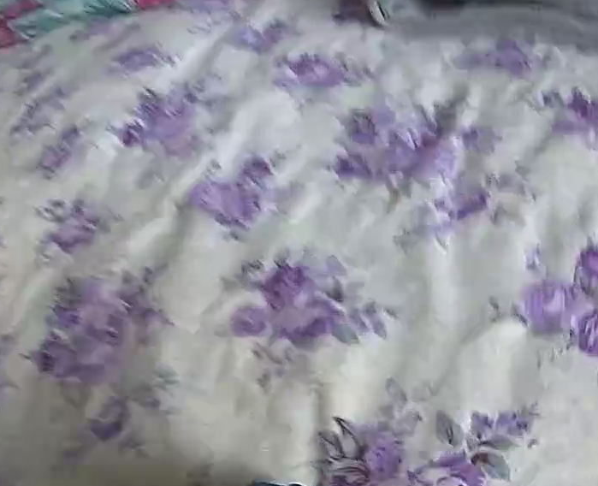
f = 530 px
Input: From this vantage point, how far off is the bed at column 299, row 234?
Output: 219 mm.
Input: Checking: how far is the spot at pixel column 66, row 154 from my camera right now?
Output: 318 mm.
Input: what is distance of the spot at pixel column 99, row 149 to the camera
Output: 314 mm.
Input: Under 90 mm from the camera, the spot at pixel column 206, row 392?
Output: No.
Input: Need to know the nearer one: the spot at pixel column 144, row 263 or the spot at pixel column 432, row 443.
Output: The spot at pixel column 432, row 443.
Input: Say the depth of the spot at pixel column 111, row 11.
Output: 491 mm.
Input: What's the z-distance of the spot at pixel column 595, row 448 from the camera?
Output: 125 mm.
